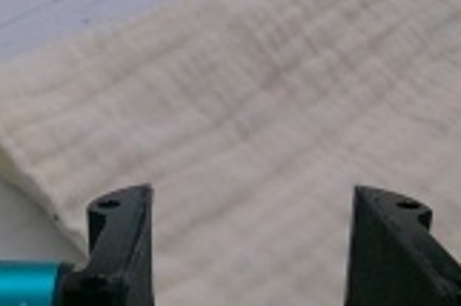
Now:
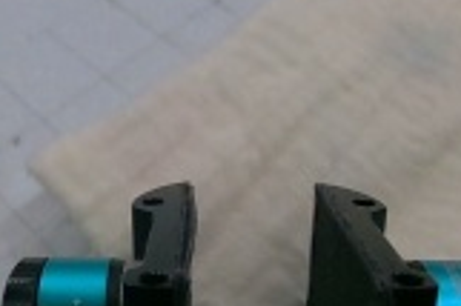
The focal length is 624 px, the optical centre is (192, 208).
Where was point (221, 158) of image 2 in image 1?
[190, 163]
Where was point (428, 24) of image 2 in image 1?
[350, 72]
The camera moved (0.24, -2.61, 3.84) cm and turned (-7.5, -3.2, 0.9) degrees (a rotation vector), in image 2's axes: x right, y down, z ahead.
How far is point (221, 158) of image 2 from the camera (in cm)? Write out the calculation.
In image 1: (190, 163)
Lens distortion: small
With the camera's turn undone = (190, 163) rotated by (7.5, 3.2, -0.9) degrees = (224, 79)
Shift in y = 79 - 158 = -79 px
Pixels from centre = 79 - 208 = -129 px
Depth = (focal length * move down - pixels from centre * move ahead) / shift = (624 * (-2.61) - (-129) * 3.84) / (-79) = (-1628.64 - (-495.36)) / (-79) = -1133.28 / (-79) = 14.3 cm
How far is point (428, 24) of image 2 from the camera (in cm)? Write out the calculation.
In image 1: (350, 72)
Lens distortion: small
With the camera's turn undone = (350, 72) rotated by (7.5, 3.2, -0.9) degrees = (392, -23)
Shift in y = -23 - 24 = -47 px
Pixels from centre = -23 - 208 = -231 px
Depth = (focal length * move down - pixels from centre * move ahead) / shift = (624 * (-2.61) - (-231) * 3.84) / (-47) = (-1628.64 - (-887.04)) / (-47) = -741.6 / (-47) = 15.8 cm
